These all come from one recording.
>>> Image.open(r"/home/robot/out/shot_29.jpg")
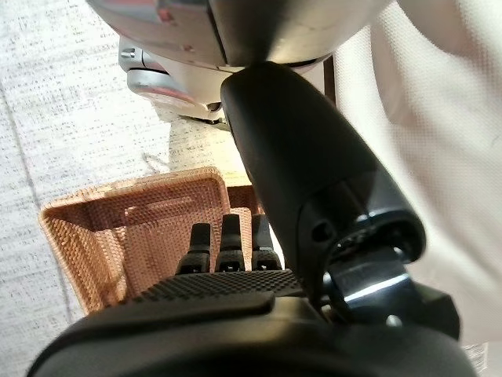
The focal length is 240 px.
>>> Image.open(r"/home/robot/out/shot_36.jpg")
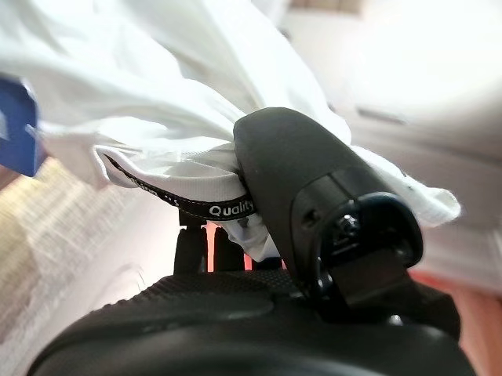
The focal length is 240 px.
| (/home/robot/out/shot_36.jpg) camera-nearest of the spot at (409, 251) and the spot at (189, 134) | the spot at (409, 251) |
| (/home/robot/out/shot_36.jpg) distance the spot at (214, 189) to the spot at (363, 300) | 6.1cm |
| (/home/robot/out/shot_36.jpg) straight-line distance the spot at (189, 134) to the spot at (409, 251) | 9.3cm |
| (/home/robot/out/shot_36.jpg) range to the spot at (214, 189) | 9.2cm |
